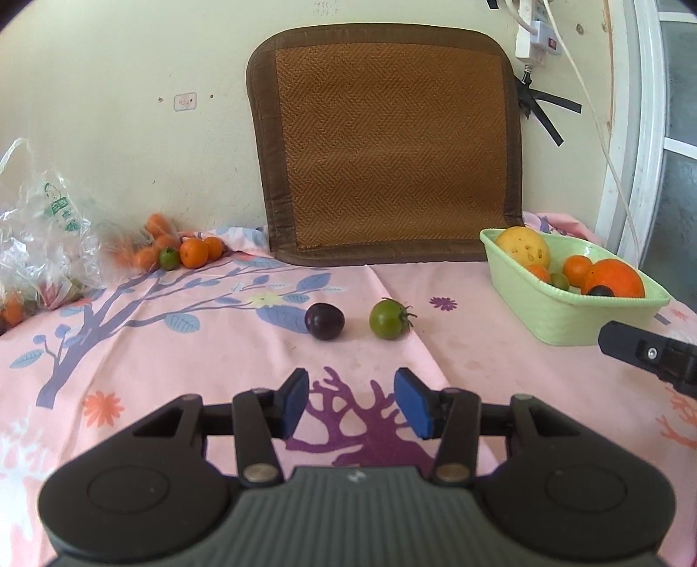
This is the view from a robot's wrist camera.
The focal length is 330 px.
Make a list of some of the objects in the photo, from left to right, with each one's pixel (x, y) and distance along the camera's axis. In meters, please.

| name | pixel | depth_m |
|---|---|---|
| orange fruit | [146, 259] | 0.336 |
| orange fruit | [157, 224] | 0.371 |
| orange fruit | [163, 241] | 0.369 |
| green lime | [169, 258] | 0.345 |
| orange fruit | [194, 251] | 0.352 |
| orange fruit | [215, 246] | 0.383 |
| dark purple round fruit | [323, 321] | 0.223 |
| brown woven chair backrest | [376, 143] | 0.391 |
| green tomato | [389, 319] | 0.222 |
| yellow round fruit | [523, 244] | 0.282 |
| black strap | [528, 97] | 0.385 |
| orange fruit | [539, 271] | 0.256 |
| light green plastic basket | [556, 317] | 0.205 |
| green lime | [559, 281] | 0.276 |
| orange fruit | [576, 268] | 0.305 |
| dark purple round fruit | [597, 290] | 0.203 |
| orange fruit | [622, 279] | 0.206 |

